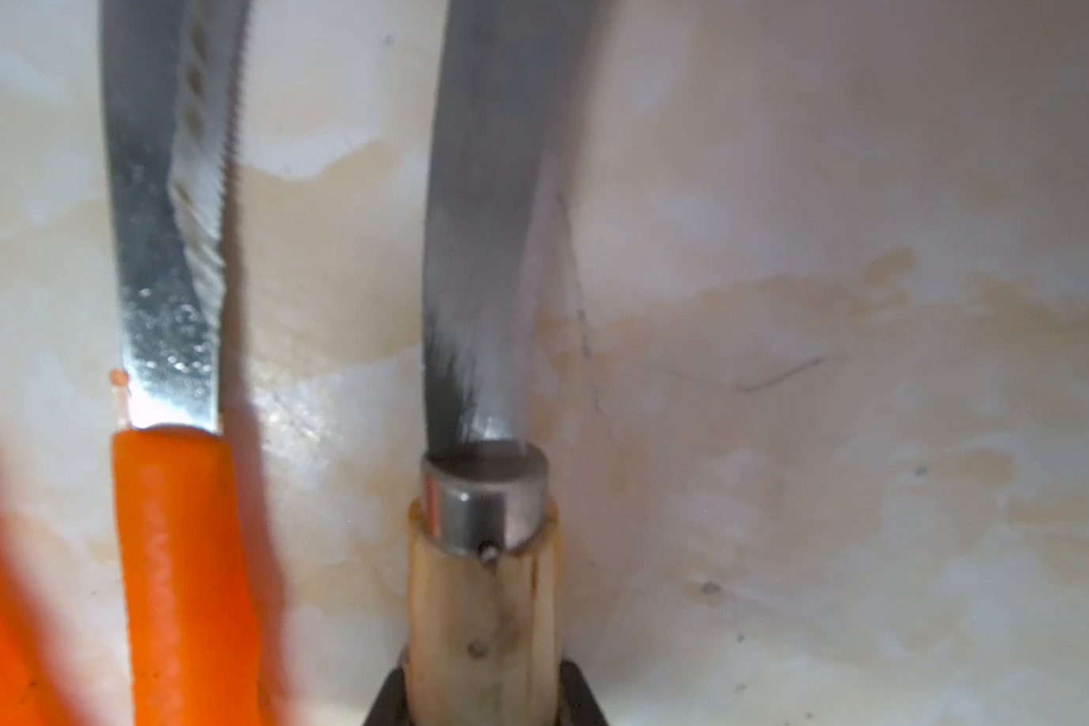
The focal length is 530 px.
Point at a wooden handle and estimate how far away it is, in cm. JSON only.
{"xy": [486, 648], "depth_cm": 7.1}
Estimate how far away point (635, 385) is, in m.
0.077
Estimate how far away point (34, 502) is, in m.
0.082
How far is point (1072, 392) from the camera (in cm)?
7.9
